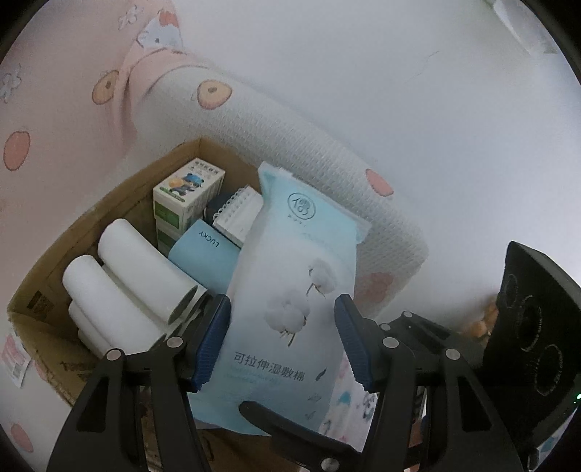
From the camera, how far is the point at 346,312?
0.333 feet

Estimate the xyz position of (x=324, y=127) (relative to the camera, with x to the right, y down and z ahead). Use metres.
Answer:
(0.057, -0.175, 0.301)

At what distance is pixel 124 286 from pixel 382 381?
19.7cm

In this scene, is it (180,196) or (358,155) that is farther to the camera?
(358,155)

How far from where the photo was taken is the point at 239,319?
10.9 centimetres

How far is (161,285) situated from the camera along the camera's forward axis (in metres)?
0.15

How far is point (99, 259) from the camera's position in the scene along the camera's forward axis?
0.16m

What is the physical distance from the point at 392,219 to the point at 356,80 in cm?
21.4

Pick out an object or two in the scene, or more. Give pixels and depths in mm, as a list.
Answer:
- open cardboard box [120,192]: 172 mm
- matte blue booklet [203,258]: 220 mm
- small printed carton [187,192]: 217 mm
- soft plastic pack [291,291]: 124 mm

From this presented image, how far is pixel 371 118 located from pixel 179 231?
308mm

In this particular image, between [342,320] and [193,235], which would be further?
[193,235]

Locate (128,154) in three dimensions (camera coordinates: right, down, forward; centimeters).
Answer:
(-31.7, -17.7, 33.7)

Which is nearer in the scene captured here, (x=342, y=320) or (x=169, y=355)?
(x=169, y=355)

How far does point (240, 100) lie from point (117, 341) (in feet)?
0.98

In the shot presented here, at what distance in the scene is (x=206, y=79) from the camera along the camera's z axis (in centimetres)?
23.8

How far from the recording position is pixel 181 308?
0.17 meters

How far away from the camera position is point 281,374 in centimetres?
10.5

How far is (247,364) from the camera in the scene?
10.1cm
